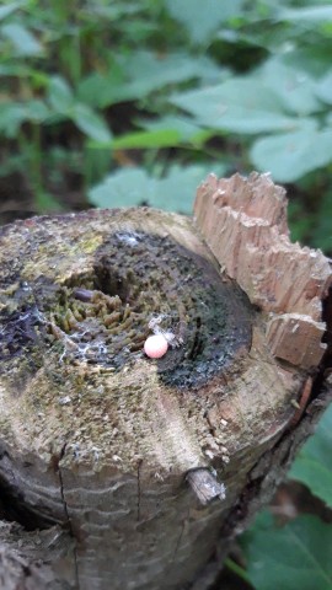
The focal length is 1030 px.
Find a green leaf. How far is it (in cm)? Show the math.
Position in the image: (145, 76)
Edges: (79, 91), (213, 62)
Size in the image = sqrt((213 - 79)^2 + (91 - 62)^2) = 137 px
Physical size ≈ 12.2 cm
Depth = focal length * physical size / size in the image = 1030 * 12.2 / 137 = 91.7 cm
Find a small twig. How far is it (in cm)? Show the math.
Position in the image: (205, 486)
Edges: (189, 472), (223, 499)
Size in the image = sqrt((223 - 189)^2 + (499 - 472)^2) = 43 px
Physical size ≈ 1.7 cm
Depth = focal length * physical size / size in the image = 1030 * 1.7 / 43 = 40.7 cm
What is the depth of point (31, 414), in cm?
42.6
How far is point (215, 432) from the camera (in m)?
0.43
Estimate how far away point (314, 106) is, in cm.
71.3
